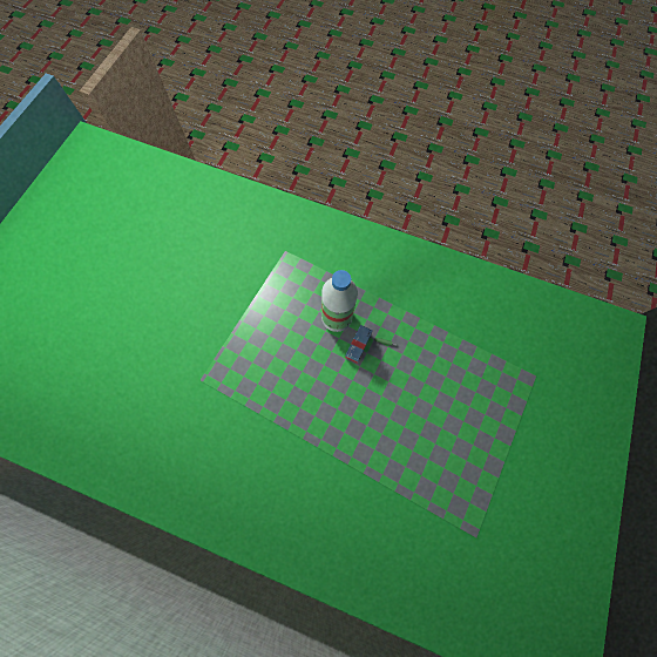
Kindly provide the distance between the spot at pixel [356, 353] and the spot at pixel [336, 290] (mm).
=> 152
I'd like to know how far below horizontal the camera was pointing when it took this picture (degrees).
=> 72
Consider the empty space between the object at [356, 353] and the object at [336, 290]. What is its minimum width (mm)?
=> 20
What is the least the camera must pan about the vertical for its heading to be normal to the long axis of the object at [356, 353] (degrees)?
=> 64
